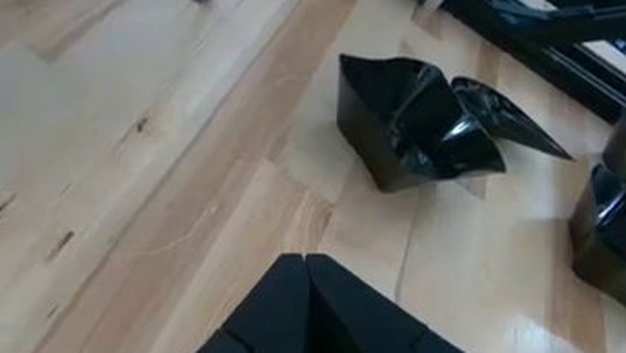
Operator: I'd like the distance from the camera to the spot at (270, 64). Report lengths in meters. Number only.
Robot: 0.353
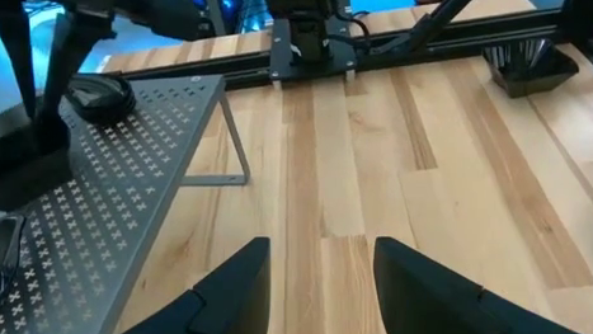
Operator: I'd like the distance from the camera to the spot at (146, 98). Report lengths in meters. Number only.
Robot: 0.383
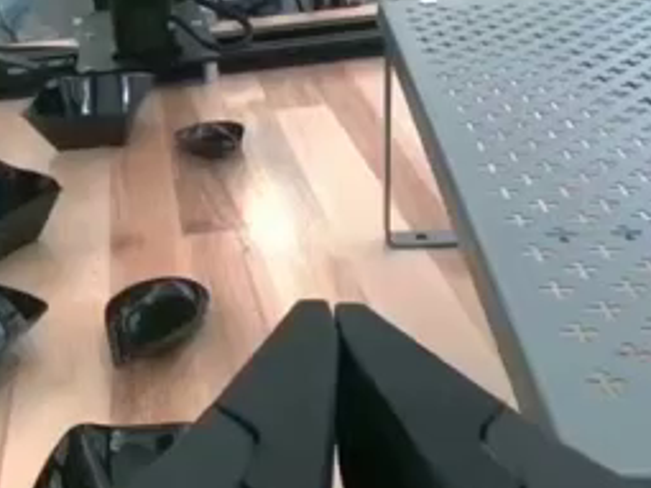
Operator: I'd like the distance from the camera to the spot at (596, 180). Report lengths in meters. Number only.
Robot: 0.237
